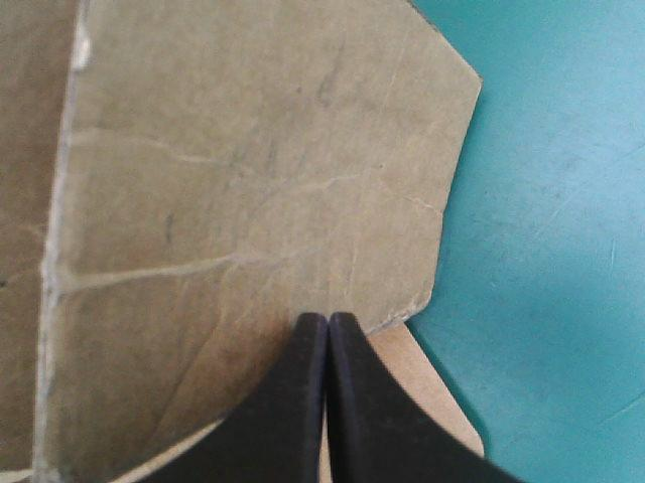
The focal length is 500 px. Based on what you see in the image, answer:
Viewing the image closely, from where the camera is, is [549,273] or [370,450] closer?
[370,450]

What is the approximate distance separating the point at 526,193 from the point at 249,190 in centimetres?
15.2

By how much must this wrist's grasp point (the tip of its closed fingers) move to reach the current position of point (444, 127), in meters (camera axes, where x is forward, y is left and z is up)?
(0.069, -0.046, 0.067)

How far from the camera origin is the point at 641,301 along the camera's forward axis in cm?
19.4

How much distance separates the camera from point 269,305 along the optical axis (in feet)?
0.38

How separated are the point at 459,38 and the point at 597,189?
3.58 inches

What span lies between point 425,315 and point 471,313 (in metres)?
0.02

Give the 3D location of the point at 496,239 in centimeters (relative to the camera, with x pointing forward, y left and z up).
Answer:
(22.0, -7.7, -1.0)

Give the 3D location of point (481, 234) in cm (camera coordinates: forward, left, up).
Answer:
(22.3, -7.1, -0.8)

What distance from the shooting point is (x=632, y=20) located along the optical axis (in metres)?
0.20

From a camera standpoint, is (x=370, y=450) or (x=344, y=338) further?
(x=344, y=338)

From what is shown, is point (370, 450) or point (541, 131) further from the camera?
point (541, 131)

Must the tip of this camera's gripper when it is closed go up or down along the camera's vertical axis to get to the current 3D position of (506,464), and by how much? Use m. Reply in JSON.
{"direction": "down", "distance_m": 0.072}

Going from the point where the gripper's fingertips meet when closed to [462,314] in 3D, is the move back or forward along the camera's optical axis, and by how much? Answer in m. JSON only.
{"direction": "forward", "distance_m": 0.102}

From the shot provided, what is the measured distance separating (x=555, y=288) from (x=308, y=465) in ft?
0.58

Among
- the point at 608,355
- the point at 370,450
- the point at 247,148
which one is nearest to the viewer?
the point at 370,450

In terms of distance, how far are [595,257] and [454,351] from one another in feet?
0.23

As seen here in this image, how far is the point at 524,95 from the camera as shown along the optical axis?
21.8 cm

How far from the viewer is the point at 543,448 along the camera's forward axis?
20.6 cm

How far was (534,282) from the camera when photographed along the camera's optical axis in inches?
8.33

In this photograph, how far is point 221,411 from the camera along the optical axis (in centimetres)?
11.0

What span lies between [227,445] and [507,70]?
205 millimetres

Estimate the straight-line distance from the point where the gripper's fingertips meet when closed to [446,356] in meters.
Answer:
0.12

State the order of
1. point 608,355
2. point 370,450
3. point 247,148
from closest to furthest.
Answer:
1. point 370,450
2. point 247,148
3. point 608,355

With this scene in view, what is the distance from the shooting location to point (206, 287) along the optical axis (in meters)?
0.10

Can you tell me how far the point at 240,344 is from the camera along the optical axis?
0.11 meters

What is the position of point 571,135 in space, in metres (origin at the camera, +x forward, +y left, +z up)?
(0.209, -0.104, 0.034)
